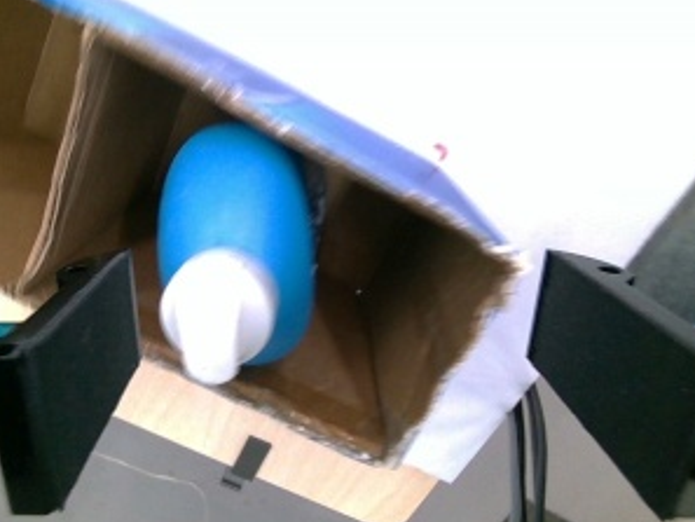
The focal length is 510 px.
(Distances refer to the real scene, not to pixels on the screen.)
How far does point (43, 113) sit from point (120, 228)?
116 millimetres

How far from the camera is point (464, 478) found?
1221 mm

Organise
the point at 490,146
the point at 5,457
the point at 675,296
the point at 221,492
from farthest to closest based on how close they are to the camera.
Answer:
the point at 221,492, the point at 675,296, the point at 490,146, the point at 5,457

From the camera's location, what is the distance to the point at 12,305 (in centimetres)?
35.8

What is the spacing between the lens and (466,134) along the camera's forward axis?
0.318 metres

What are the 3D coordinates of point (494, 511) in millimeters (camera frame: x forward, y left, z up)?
(1250, -348, -600)

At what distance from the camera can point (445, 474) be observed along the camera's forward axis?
0.408 m

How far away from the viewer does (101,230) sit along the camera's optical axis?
229mm

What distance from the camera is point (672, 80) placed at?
0.313 metres

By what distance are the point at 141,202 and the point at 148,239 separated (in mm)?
42

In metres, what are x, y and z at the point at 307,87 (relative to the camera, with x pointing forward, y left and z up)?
(0.304, 0.025, 0.103)

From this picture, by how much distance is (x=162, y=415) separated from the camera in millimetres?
399

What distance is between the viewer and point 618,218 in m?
0.339

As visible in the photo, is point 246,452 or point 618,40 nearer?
point 618,40

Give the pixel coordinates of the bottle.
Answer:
[232,251]

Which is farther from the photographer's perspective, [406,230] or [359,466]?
[359,466]

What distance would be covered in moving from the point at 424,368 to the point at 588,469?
1219 millimetres

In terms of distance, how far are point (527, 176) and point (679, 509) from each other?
0.893 ft
